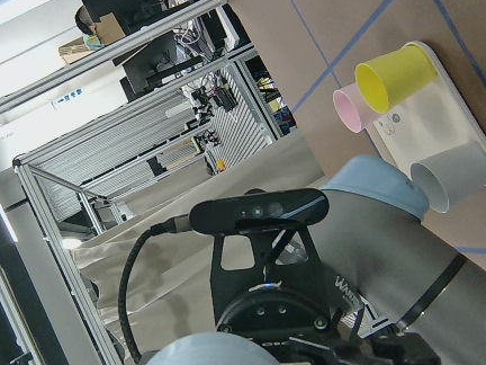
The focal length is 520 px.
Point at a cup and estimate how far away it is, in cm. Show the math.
Pixel: (452, 175)
Edges: (439, 153), (468, 195)
Size in the image = sqrt((468 - 439)^2 + (195 - 153)^2) = 51 px
True size: about 6.4 cm
Distance from the camera = focal length * true size / size in the image = 520 * 6.4 / 51 = 65.3 cm
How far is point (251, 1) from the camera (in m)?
1.293
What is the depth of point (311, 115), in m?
1.281
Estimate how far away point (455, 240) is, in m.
0.889
